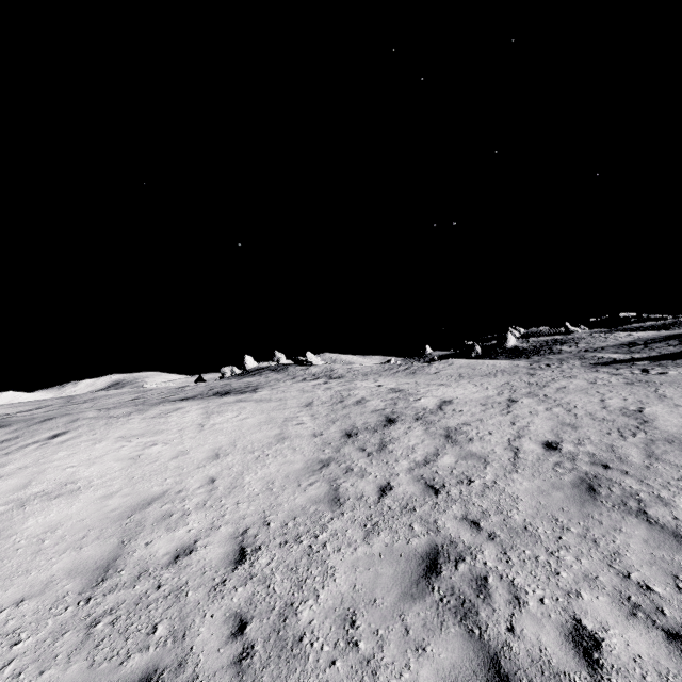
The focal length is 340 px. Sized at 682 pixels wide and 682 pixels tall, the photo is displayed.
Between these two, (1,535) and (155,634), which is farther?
(1,535)

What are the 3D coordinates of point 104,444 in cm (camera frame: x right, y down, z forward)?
(-693, 305, 1002)

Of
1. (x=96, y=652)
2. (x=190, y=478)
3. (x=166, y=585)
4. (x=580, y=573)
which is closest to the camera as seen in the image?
(x=96, y=652)

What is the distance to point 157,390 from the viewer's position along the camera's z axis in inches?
1158

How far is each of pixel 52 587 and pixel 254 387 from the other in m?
19.2

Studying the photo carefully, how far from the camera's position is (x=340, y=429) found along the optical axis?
11891 millimetres

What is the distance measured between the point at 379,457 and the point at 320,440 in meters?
2.31

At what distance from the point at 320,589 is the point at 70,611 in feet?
11.5

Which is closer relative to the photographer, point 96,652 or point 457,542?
point 96,652

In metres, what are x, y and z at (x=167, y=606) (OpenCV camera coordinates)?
(-2.43, 3.72, 4.78)

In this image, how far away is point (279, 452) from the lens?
9828 millimetres

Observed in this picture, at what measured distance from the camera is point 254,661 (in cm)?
395

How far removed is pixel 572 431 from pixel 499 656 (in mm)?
8432

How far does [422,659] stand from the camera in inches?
151

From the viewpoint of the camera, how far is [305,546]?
586 centimetres

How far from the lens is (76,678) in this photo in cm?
388

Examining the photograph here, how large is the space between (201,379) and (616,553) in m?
77.9

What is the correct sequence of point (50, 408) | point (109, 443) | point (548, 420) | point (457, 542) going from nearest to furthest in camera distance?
point (457, 542) < point (109, 443) < point (548, 420) < point (50, 408)

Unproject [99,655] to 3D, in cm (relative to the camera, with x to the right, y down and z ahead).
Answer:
(-292, 381, 412)

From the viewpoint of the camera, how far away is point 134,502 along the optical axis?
730 cm

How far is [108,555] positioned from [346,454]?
5.64 meters

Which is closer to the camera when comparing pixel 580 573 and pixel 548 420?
pixel 580 573

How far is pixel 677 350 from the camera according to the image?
25797 millimetres
